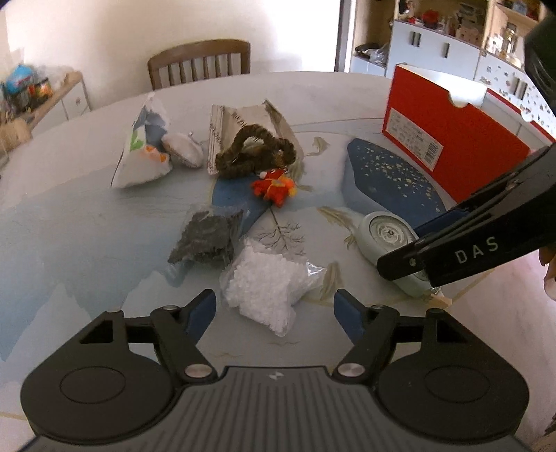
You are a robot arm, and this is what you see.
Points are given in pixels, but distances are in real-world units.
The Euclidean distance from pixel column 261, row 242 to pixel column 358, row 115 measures 29.5 cm.
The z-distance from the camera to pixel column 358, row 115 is 37.2 cm.
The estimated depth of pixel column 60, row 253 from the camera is 19.0 cm.
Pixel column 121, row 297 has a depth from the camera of 16.6 cm.
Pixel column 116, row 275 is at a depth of 17.9 cm.
